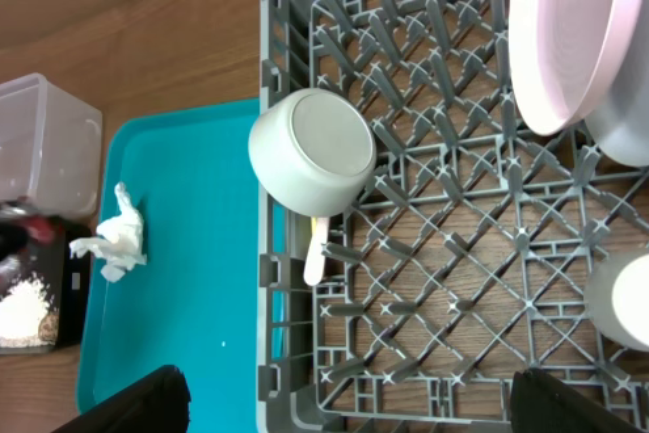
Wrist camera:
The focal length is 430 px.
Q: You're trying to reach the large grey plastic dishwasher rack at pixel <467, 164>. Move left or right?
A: Right
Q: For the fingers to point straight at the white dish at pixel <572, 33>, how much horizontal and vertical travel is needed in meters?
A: 0.167 meters right and 0.077 meters up
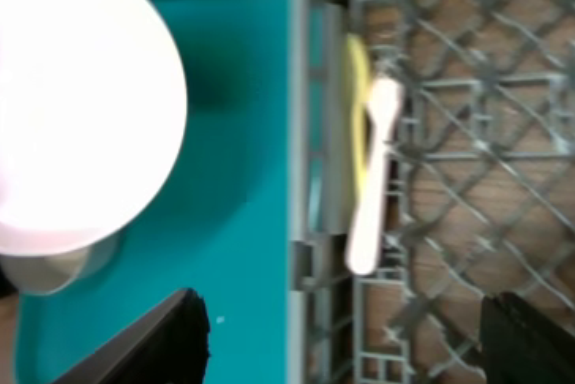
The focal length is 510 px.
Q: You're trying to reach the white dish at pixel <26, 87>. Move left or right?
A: Left
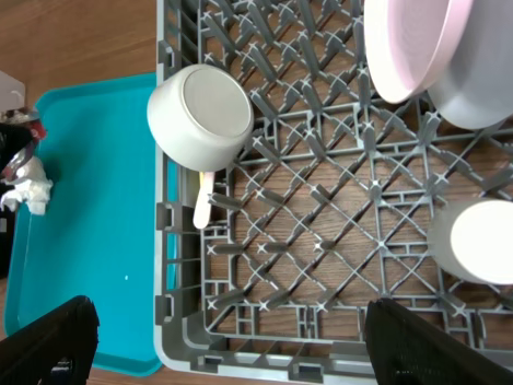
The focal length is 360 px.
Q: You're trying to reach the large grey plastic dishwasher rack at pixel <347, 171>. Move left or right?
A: Right
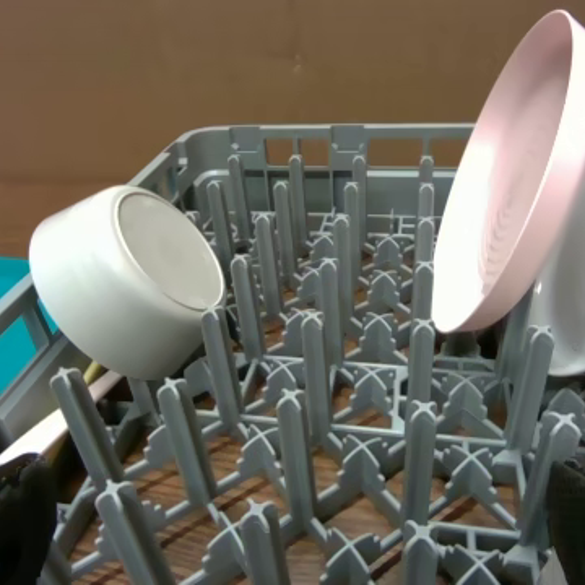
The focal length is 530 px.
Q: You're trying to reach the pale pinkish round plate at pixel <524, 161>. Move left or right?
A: Right
